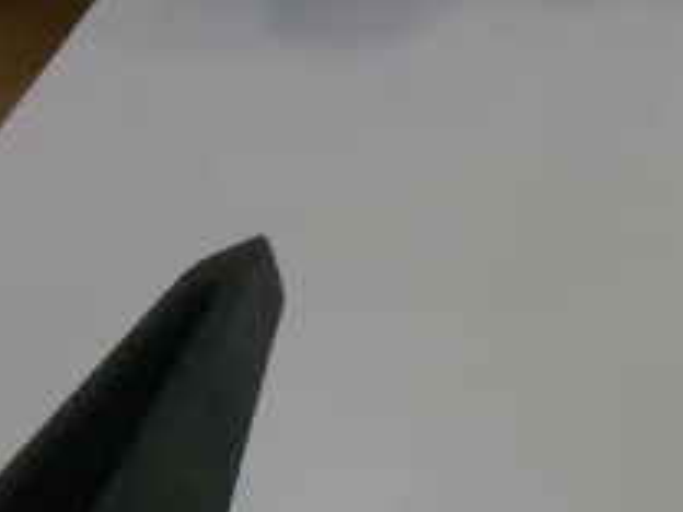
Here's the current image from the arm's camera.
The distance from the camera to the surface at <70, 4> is 2.32 m.
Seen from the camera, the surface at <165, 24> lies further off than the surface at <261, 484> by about 0.22 m.
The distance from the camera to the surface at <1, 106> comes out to 2.05 m.
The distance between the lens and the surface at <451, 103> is 0.43 m.
